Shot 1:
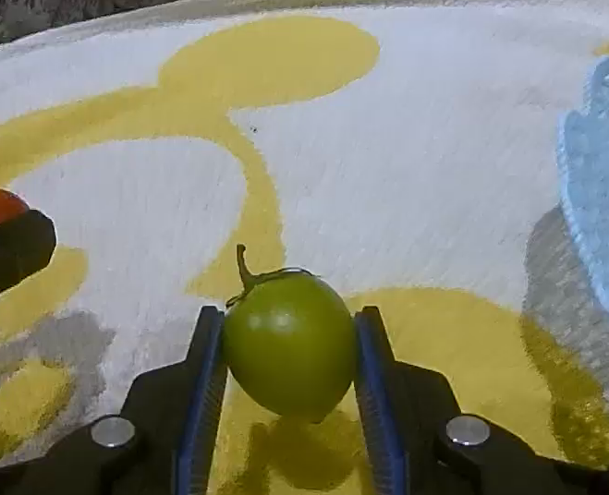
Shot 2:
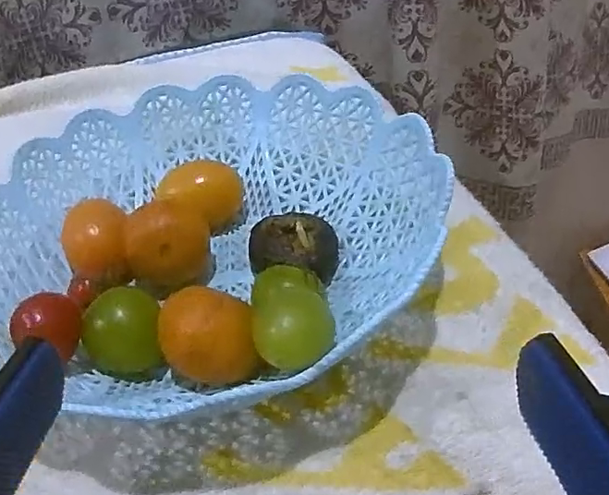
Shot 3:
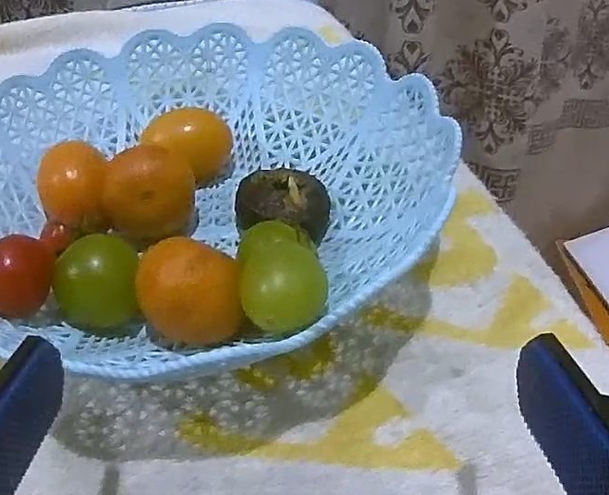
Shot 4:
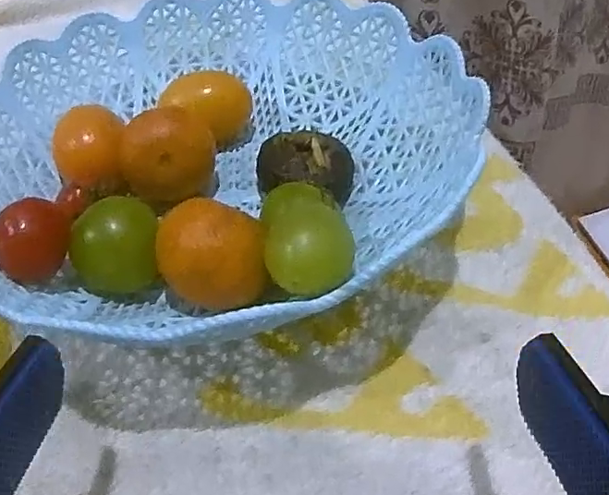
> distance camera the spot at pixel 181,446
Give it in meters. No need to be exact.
About 0.16 m.
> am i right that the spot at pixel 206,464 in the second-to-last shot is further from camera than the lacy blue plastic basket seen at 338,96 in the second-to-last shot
No.
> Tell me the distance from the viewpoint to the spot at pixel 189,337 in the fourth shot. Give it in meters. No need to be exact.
About 0.13 m.
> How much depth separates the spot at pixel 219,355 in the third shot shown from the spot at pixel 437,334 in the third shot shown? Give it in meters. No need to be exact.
About 0.07 m.
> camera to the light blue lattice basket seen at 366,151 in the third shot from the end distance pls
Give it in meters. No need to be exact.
About 0.27 m.
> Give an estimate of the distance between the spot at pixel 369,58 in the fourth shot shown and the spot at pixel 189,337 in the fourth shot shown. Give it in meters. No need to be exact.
About 0.17 m.
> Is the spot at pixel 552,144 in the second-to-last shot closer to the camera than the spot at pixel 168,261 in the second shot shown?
No.
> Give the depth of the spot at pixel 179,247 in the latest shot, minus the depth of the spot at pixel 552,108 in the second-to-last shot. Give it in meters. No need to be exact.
-0.53 m.
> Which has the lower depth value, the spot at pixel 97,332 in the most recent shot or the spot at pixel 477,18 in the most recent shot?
The spot at pixel 97,332 in the most recent shot.
